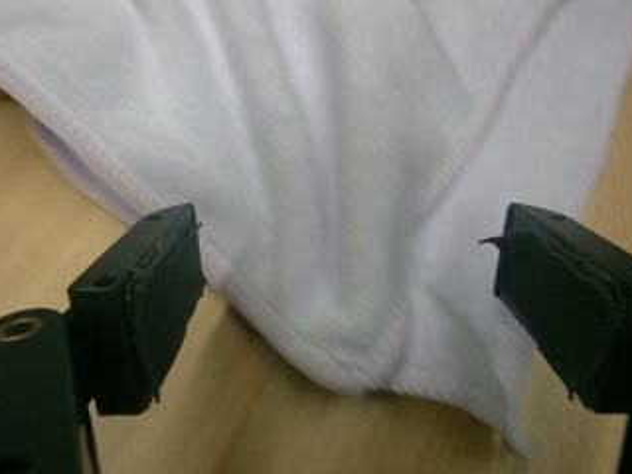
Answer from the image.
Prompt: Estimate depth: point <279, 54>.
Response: About 16.2 centimeters

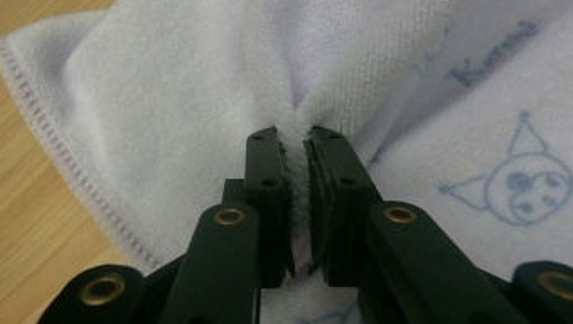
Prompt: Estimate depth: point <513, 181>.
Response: About 9.5 centimeters

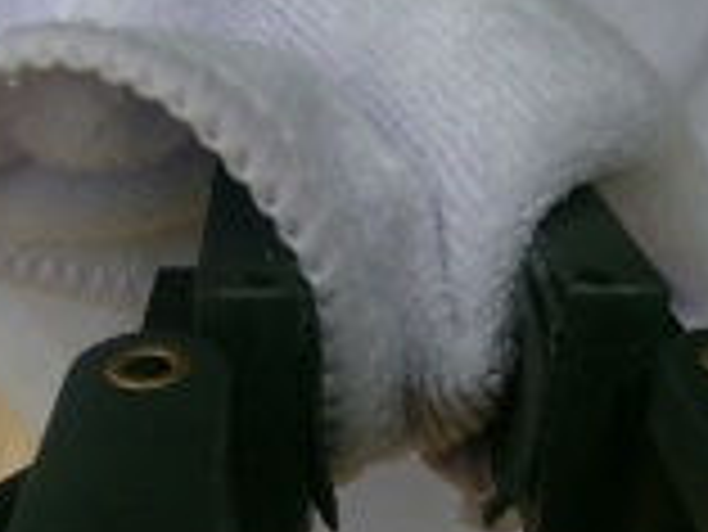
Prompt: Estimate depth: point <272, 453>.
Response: About 8.4 centimeters

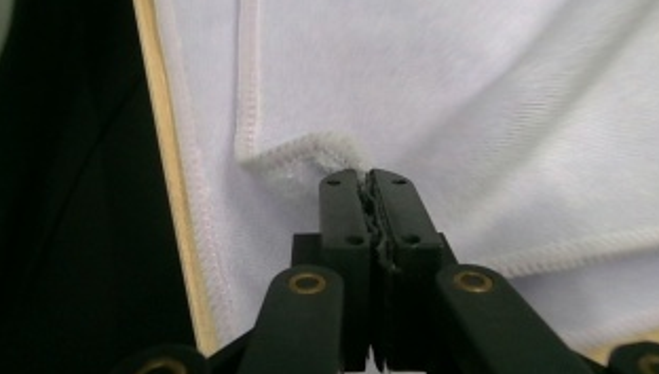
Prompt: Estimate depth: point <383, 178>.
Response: About 11.7 centimeters

